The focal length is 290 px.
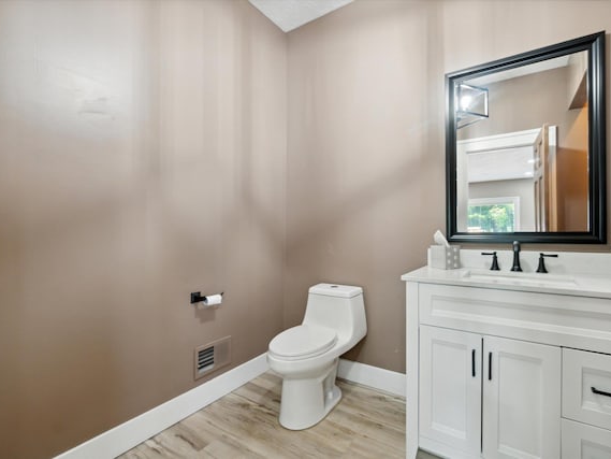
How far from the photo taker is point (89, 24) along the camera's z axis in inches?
54.9

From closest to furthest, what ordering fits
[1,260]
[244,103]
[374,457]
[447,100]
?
[1,260], [374,457], [447,100], [244,103]

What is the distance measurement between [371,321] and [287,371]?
2.49 feet

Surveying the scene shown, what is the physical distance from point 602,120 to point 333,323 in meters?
1.81

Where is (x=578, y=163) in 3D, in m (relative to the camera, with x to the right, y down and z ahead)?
(1.38, -0.33, 1.42)

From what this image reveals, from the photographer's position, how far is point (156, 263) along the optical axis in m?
1.64

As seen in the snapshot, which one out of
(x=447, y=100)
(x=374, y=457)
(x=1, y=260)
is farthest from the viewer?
(x=447, y=100)

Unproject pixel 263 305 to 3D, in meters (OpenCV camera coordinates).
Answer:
(-0.33, 0.60, 2.32)

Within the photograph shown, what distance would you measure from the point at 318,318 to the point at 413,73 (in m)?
1.76

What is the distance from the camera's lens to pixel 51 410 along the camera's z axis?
1279 mm

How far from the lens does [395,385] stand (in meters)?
1.94

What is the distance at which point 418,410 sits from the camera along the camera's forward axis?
1.38 meters

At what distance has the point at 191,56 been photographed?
5.96ft

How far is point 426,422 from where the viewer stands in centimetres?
135

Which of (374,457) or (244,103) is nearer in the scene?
(374,457)

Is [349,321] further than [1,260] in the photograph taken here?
Yes

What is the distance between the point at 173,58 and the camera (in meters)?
1.72

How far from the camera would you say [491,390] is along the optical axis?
1.20 m

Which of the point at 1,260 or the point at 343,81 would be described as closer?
the point at 1,260

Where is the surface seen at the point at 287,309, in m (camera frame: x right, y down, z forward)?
(-0.15, 0.68, 2.49)

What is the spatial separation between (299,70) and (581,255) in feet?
7.47

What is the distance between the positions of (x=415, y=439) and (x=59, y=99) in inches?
87.3

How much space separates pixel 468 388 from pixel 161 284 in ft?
5.30
